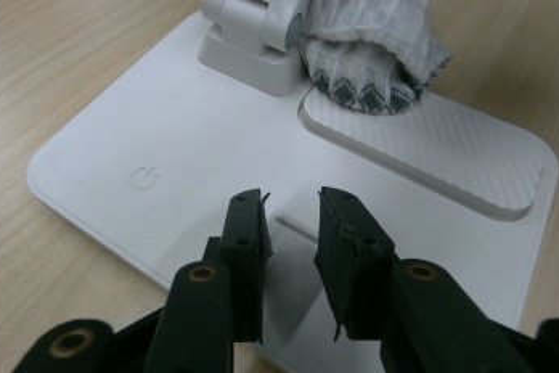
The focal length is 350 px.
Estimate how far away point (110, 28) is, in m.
0.192
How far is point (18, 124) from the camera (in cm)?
15.4
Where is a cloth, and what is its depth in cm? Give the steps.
Position in the image: (371, 52)
Opposite edges: (302, 57), (450, 57)
Apparent size = 450 - 302 = 148 px
Physical size: about 5.5 cm
Depth = focal length * physical size / apparent size = 350 * 5.5 / 148 = 13.0 cm
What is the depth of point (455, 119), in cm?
13.3
